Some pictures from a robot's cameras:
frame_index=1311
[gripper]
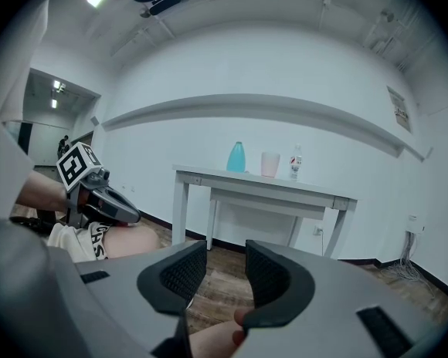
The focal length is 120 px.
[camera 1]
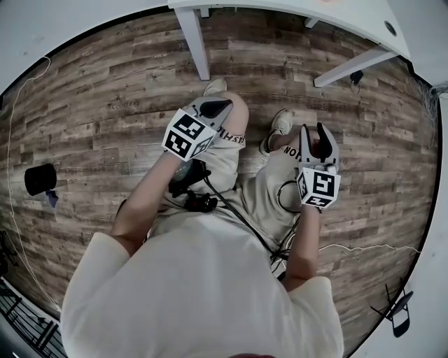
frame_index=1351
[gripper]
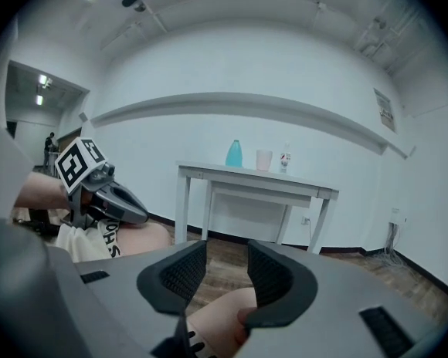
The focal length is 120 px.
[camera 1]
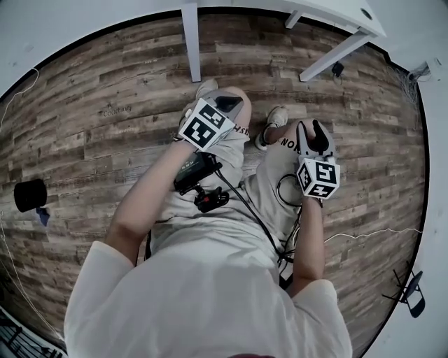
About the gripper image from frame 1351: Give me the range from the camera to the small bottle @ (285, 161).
27.1 in.
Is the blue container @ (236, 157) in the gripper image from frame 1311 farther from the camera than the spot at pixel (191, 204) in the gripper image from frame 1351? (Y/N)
N.
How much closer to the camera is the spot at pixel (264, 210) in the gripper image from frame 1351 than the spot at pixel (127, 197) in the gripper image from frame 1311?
19.2 in.
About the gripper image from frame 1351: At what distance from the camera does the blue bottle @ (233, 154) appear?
21.8 in.
